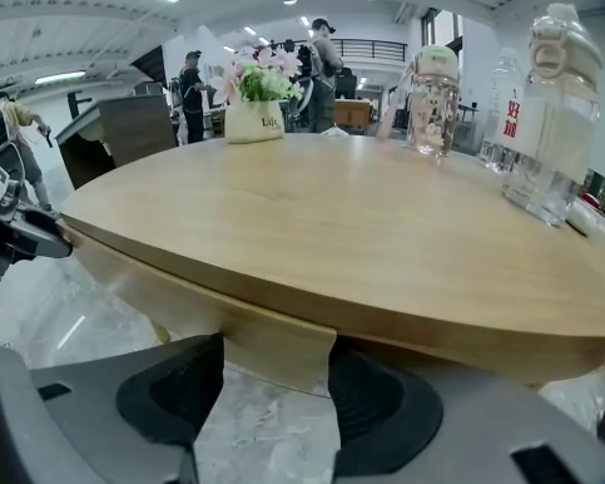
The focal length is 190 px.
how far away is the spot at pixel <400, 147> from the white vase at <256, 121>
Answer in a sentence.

The spot at pixel <400, 147> lies at a distance from the white vase at <256, 121> of about 266mm.

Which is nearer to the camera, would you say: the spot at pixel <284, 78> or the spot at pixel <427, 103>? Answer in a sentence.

Looking at the spot at pixel <284, 78> and the spot at pixel <427, 103>, the camera sits closer to the spot at pixel <427, 103>.

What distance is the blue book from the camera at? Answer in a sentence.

No blue book in view, so I can't say.

